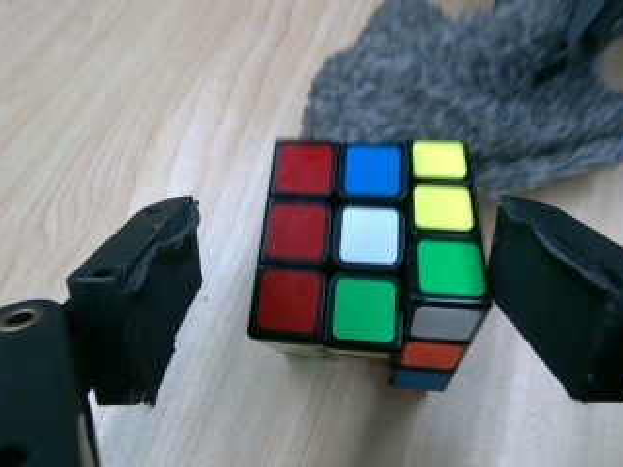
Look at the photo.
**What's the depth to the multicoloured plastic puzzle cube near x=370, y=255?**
The multicoloured plastic puzzle cube near x=370, y=255 sits about 9.8 centimeters away.

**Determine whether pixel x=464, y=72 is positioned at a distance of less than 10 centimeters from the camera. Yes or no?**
No.

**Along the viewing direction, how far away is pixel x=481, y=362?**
Roughly 14.6 centimeters.

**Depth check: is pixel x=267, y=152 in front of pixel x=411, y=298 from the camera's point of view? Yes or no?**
No.

